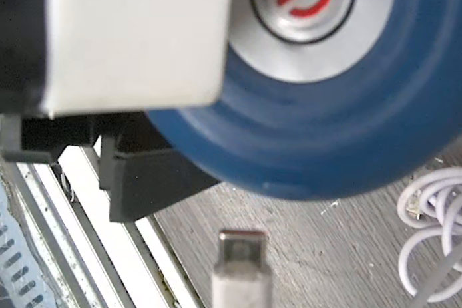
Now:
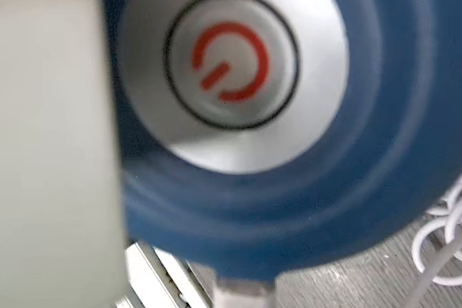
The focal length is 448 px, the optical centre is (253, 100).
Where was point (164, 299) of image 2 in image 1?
[159, 306]
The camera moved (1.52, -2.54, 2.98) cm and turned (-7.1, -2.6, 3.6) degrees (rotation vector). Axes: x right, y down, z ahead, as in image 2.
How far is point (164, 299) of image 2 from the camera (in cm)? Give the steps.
Match in image 1: (159, 306)
Lens distortion: small, but non-square pixels can throw off triangulation
Depth ≈ 29.1 cm
